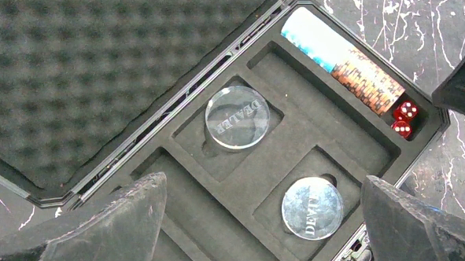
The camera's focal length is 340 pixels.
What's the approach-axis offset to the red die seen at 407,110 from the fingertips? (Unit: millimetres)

about 164 mm

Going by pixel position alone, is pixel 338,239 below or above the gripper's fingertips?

below

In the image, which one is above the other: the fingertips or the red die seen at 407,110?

the red die seen at 407,110

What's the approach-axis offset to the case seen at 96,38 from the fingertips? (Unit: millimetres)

about 159 mm

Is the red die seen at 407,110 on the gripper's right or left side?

right

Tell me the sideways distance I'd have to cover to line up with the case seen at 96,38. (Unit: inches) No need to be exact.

left 5 in

